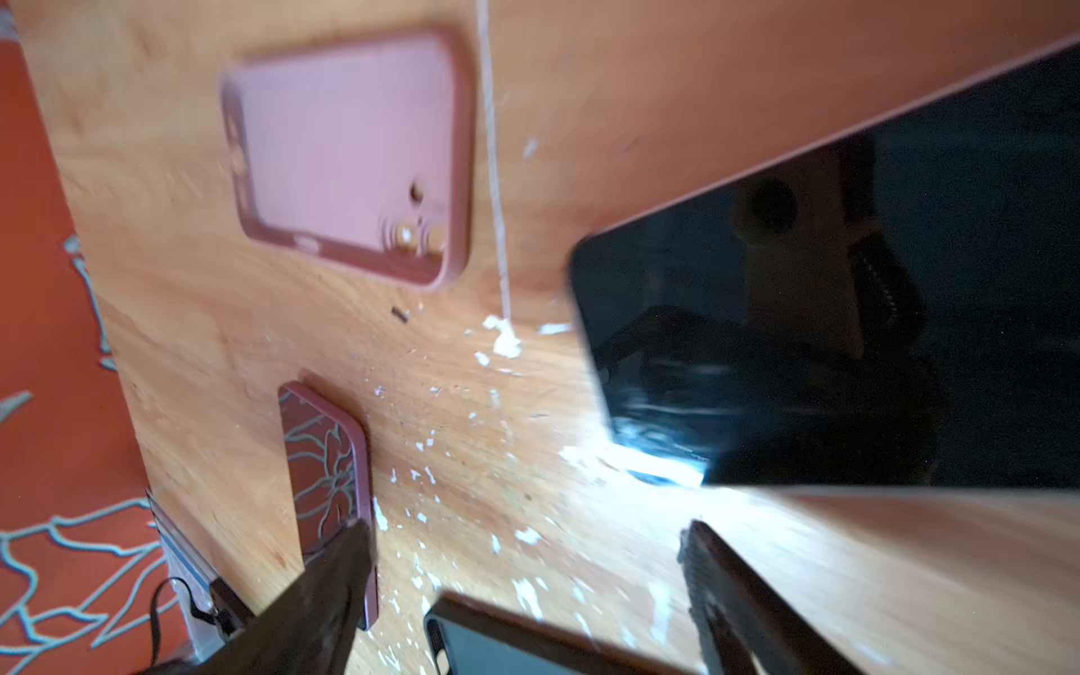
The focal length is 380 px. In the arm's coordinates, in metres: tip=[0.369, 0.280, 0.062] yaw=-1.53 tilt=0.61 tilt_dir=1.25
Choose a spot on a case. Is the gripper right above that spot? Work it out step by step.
Case: pixel (350, 163)
Going straight down, the gripper lands at: (591, 456)
Gap right in the picture: about -0.109 m
Gap up in the picture: about 0.094 m
Picture right, in the arm's axes = (cos(yaw), sin(yaw)) = (cos(-1.53), sin(-1.53)) = (0.041, -0.999)
Picture up, in the arm's axes = (-sin(yaw), cos(yaw)) = (0.999, 0.041)
Move = gap right * picture right + gap up * picture up = -0.109 * (0.041, -0.999) + 0.094 * (0.999, 0.041) = (0.089, 0.113) m
New position = tip + move = (0.369, 0.280) + (0.089, 0.113) = (0.458, 0.393) m
Distance to move = sqrt(0.089^2 + 0.113^2) = 0.144 m
Lined up (within 0.02 m)? 0.144 >= 0.02, so no
